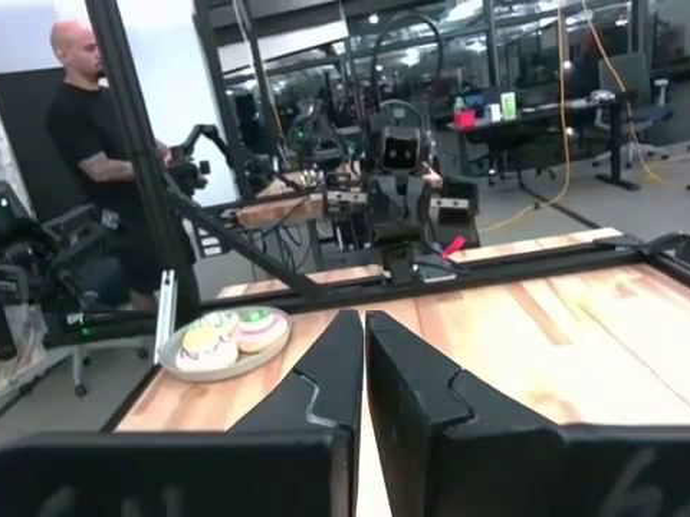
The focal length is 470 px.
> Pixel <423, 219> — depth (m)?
0.56 meters
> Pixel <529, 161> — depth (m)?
4.64 meters
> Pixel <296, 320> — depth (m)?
0.74 meters
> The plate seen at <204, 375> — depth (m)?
0.59 meters
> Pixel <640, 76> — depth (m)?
4.31 meters
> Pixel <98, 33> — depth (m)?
0.67 meters
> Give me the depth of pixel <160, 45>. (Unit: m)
3.00 meters
